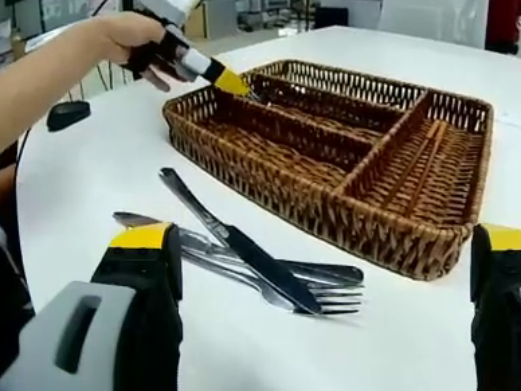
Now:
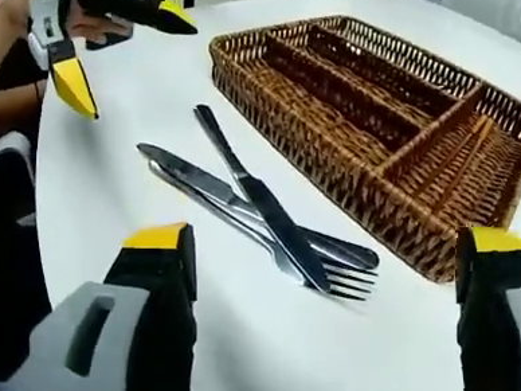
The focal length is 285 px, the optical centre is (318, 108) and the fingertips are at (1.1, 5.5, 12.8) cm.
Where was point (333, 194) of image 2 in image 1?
[304, 224]
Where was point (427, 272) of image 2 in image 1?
[413, 273]
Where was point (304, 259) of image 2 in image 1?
[290, 288]
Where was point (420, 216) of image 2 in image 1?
[388, 221]
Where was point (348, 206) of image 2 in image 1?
[320, 231]
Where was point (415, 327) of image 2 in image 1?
[415, 326]
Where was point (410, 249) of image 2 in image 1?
[389, 256]
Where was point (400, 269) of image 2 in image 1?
[386, 277]
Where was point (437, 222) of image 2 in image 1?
[407, 222]
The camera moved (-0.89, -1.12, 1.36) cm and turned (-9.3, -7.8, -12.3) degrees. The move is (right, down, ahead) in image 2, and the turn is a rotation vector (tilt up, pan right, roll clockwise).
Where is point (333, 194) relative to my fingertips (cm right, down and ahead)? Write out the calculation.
Same point in image 1: (304, 224)
Lens distortion: too large to triangulate
Depth by eye ≈ 21.2 cm
Right of the camera ≈ 1.1 cm
Down from the camera ≈ 6.6 cm
From the fingertips = (right, down, depth) - fingertips = (1.1, 6.6, 21.2) - (1.1, 5.5, 12.8) = (0.0, 1.1, 8.4) cm
Between the fingers? no
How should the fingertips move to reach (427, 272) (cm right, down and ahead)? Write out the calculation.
Same point in image 1: (413, 273)
Lens distortion: significant, but it mostly cancels in the depth
Corrected for the turn = (413, 273) rotated by (9.3, 7.8, 12.3) degrees = (416, 241)
Shift in y = 241 - 272 = -31 px
Pixels from centre = 241 - 108 = 133 px
Depth = (focal length · move down - pixels from centre · move ahead) / shift = (285 · (-1.12) - 133 · 1.36) / (-31) = (-319.2 - 180.88) / (-31) = -500.08 / (-31) = 16.1 cm
Right of the camera ≈ 7.4 cm
Down from the camera ≈ 11.2 cm
From the fingertips = (right, down, depth) - fingertips = (7.4, 11.2, 16.1) - (1.1, 5.5, 12.8) = (6.3, 5.7, 3.3) cm
Between the fingers? no
